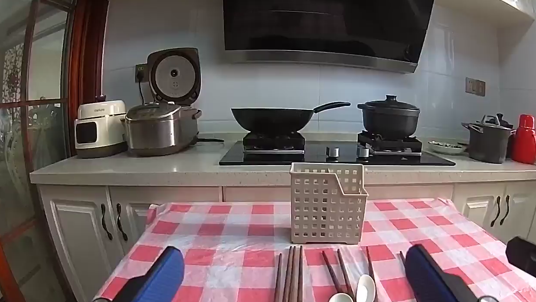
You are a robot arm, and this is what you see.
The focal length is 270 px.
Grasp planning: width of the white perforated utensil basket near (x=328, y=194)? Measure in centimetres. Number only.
14.2
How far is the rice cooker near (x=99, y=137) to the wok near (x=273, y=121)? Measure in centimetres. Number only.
69.7
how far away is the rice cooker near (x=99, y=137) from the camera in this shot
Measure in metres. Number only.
0.844
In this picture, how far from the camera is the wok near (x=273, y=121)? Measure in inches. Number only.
35.0
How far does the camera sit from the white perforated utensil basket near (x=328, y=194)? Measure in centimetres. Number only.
49.5
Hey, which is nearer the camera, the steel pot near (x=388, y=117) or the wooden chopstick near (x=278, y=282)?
wooden chopstick
